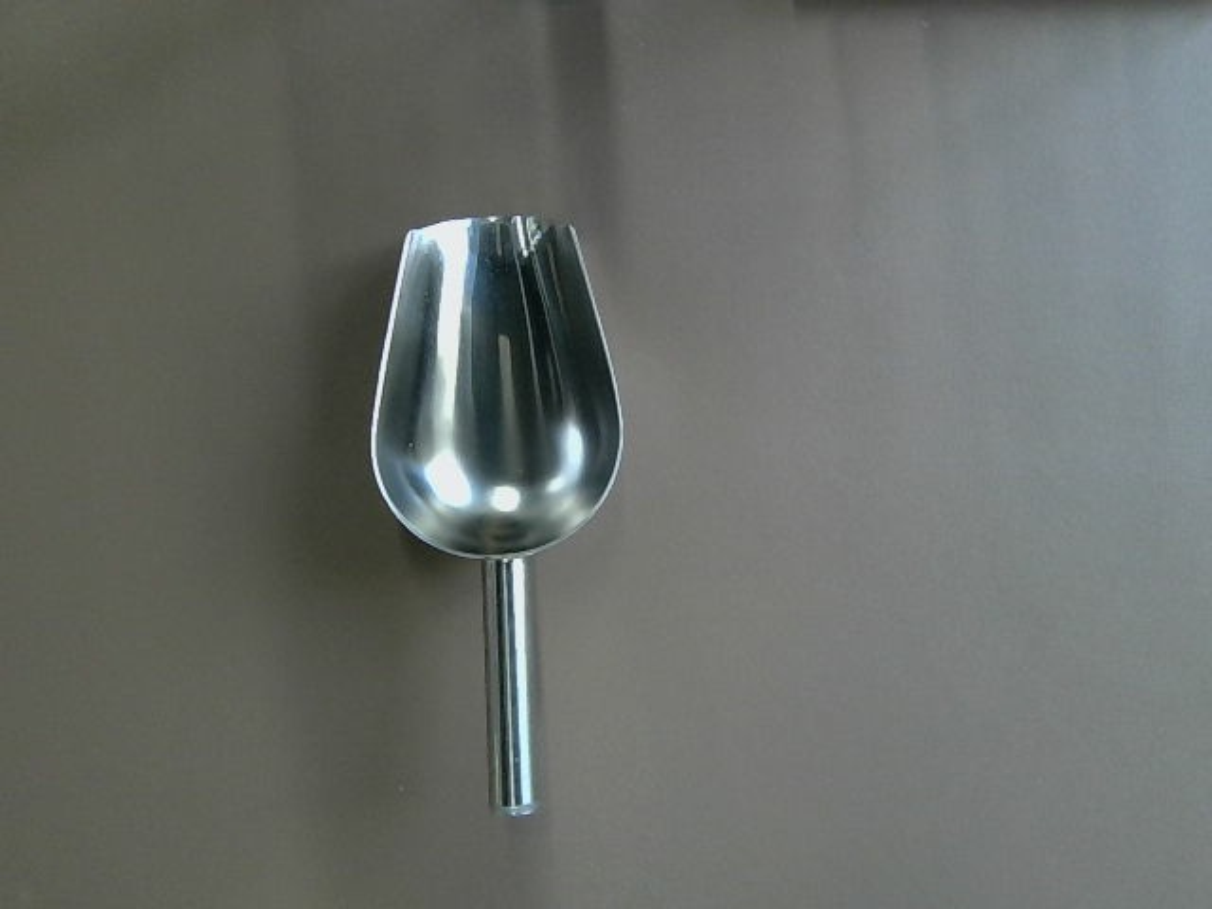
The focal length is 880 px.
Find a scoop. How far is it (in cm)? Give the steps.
Pixel: (499, 421)
Endpoints: (384, 494), (580, 524)
Span in the image = sqrt((580 - 384)^2 + (524 - 494)^2) = 198 px
Physical span ≈ 7.5 cm
Depth = focal length * physical span / span in the image = 880 * 7.5 / 198 = 33.3 cm
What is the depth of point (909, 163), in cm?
37.7
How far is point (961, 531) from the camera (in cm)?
37.7
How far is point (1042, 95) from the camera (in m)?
0.378
